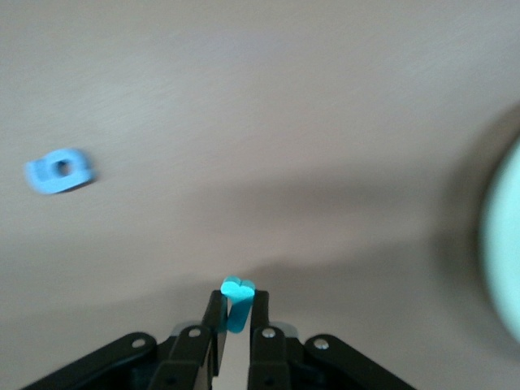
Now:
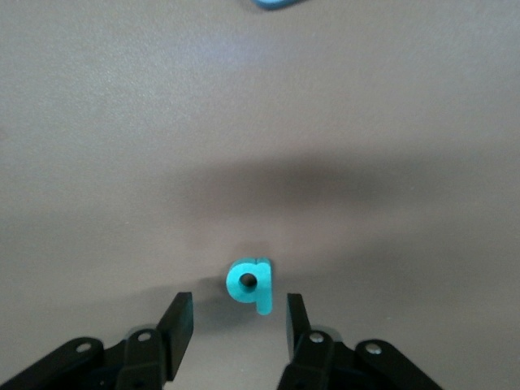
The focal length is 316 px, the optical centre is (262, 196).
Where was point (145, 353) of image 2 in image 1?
on the gripper
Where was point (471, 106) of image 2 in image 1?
[231, 254]
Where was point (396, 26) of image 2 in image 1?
[160, 199]
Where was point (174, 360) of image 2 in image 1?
on the gripper
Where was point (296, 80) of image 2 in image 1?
[88, 241]
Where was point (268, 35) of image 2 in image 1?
[62, 209]
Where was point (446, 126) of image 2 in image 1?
[213, 270]
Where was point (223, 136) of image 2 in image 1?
[35, 284]
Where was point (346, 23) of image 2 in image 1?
[121, 198]
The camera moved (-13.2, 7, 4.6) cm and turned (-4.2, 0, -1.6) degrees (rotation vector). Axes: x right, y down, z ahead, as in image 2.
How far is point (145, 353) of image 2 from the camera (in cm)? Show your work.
In image 1: it moves with the camera, so can't triangulate
Depth ≈ 10.7 cm
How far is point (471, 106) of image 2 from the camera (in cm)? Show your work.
In image 1: (231, 254)
Lens distortion: small
With the camera's turn undone = (231, 254) rotated by (4.2, 0, 1.6) degrees = (230, 229)
Parallax in x = 230 − 471 = -241 px
Pixels from centre = 230 − 262 = -32 px
Depth = (focal length × move right − pixels from centre × move ahead) ÷ parallax = (316 × (-13.2) − (-32) × 4.6) ÷ (-241) = (-4171.2 − (-147.2)) ÷ (-241) = -4024 ÷ (-241) = 16.7 cm
